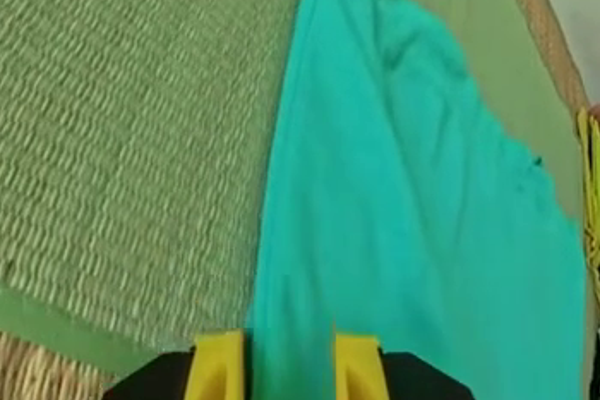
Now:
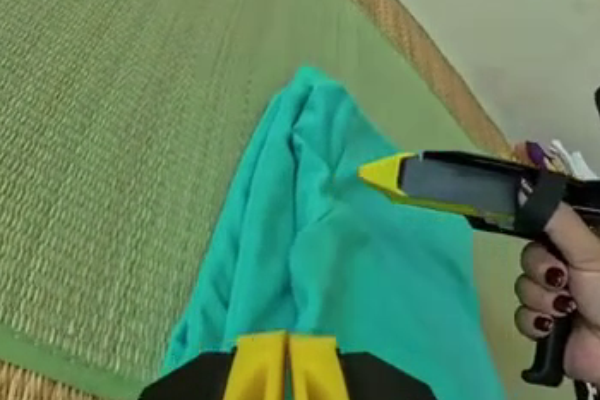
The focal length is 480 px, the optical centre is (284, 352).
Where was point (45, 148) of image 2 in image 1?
[119, 65]
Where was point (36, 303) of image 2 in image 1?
[97, 277]
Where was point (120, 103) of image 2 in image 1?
[214, 11]
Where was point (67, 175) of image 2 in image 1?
[144, 105]
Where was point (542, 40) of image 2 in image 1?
out of view
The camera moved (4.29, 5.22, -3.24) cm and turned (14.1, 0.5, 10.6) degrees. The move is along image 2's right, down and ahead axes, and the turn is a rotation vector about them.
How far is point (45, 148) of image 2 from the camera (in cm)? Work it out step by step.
In image 1: (119, 65)
Lens distortion: too large to triangulate
Depth ≈ 23.7 cm
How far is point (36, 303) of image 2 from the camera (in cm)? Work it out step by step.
In image 1: (97, 277)
Lens distortion: too large to triangulate
Depth ≈ 21.0 cm
